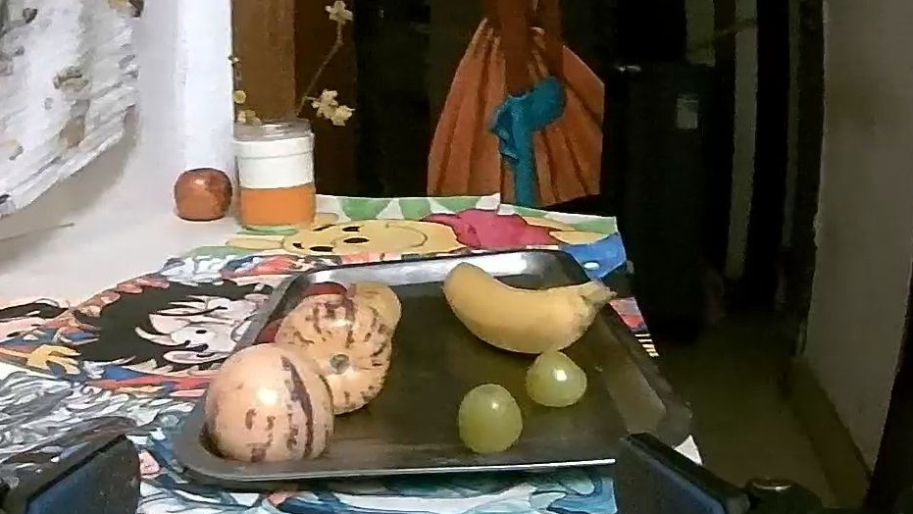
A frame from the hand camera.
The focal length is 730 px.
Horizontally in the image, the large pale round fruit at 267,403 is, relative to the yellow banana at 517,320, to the left.
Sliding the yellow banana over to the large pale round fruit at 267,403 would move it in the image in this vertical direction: down.
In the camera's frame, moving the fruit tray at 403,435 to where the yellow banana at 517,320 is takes 60 mm right, 43 mm up and 62 mm forward.
